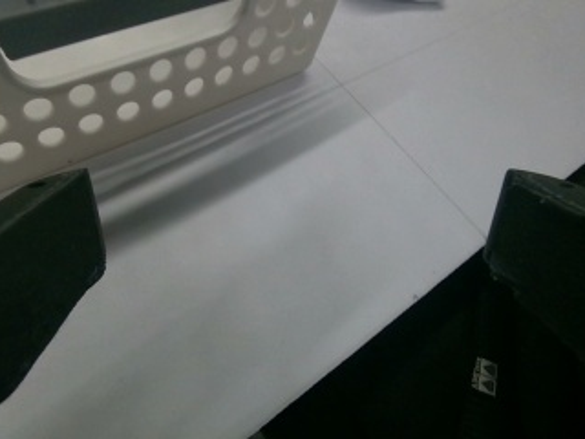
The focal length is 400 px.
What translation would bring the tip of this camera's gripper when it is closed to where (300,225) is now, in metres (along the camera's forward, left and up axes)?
(0.063, -0.006, -0.007)

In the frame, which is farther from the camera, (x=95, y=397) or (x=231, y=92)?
(x=231, y=92)

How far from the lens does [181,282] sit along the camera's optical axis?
5.83 inches

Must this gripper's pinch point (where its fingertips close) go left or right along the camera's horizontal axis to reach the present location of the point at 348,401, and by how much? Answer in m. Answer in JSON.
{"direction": "right", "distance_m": 0.022}

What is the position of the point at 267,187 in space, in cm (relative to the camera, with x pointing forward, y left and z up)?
(17.6, 1.1, 1.4)

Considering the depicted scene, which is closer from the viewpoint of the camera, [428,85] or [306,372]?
[306,372]

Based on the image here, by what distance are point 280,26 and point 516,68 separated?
6.64 inches

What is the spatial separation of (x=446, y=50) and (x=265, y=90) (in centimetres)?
12.3

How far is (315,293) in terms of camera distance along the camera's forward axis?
6.22 inches

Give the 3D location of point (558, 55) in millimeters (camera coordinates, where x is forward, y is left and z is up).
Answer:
(272, -174, 108)

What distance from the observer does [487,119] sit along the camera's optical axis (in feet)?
0.749

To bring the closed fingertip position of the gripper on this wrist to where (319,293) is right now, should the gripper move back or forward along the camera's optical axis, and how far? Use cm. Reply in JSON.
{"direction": "forward", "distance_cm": 5.1}

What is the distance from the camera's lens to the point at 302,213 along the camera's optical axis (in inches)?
6.84

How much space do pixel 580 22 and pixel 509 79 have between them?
104 mm

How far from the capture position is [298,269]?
161mm

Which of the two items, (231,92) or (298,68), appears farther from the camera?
(298,68)

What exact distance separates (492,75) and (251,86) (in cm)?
15.2

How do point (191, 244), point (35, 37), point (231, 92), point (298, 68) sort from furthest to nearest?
point (298, 68), point (231, 92), point (191, 244), point (35, 37)

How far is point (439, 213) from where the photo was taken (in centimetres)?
19.0

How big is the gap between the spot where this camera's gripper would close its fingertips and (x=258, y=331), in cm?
6.1

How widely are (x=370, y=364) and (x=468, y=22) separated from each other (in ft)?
0.768

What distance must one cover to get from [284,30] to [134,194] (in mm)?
96

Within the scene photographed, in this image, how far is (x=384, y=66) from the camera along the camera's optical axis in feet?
0.757

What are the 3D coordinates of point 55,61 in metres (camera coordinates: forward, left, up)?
(0.180, 0.113, 0.075)

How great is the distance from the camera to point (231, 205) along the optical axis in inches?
6.62

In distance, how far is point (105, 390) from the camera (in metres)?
0.126

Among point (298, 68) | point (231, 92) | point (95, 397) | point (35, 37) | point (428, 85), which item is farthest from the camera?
point (428, 85)
